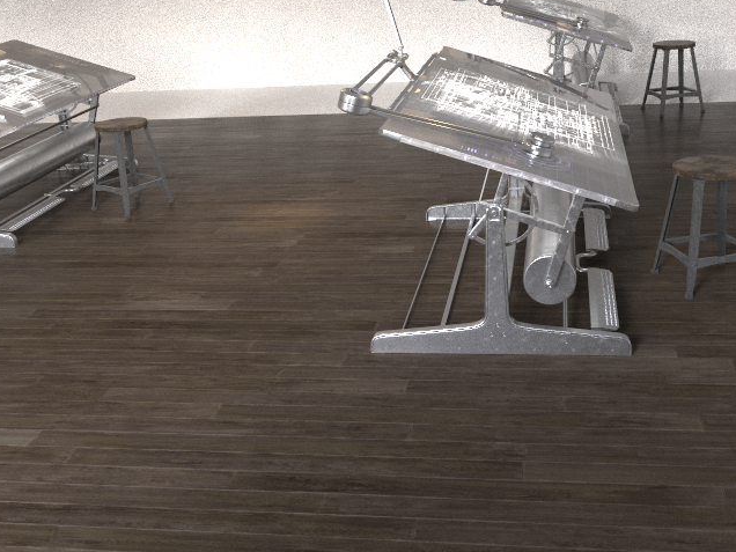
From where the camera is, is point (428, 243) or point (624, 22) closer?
point (428, 243)

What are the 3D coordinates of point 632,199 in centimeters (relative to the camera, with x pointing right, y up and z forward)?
(90, 26, 348)

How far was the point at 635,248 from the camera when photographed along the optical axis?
491 cm

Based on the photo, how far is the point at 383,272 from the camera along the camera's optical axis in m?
4.82

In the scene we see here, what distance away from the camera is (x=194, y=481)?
3.16 metres

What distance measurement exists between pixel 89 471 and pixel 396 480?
0.98 m

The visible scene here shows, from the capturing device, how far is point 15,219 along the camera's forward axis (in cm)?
585

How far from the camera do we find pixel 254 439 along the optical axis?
3389 mm

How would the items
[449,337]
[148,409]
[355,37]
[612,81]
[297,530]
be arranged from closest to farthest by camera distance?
[297,530] → [148,409] → [449,337] → [612,81] → [355,37]

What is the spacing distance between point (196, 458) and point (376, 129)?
16.3 feet

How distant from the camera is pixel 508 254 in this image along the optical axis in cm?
453

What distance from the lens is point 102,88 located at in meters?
6.66

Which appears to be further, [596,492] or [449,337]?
[449,337]

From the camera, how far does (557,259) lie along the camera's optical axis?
3768 millimetres

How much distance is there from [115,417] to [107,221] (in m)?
2.58

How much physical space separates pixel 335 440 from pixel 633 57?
7176 millimetres

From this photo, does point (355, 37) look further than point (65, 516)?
Yes

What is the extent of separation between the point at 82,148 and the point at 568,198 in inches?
142

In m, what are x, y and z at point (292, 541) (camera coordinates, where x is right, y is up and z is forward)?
(-0.21, -0.72, 2.83)

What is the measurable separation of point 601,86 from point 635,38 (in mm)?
1181

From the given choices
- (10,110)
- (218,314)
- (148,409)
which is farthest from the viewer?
(10,110)

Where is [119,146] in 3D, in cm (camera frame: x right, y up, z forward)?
(-145, 76, 597)

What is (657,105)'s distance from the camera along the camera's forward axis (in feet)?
26.4
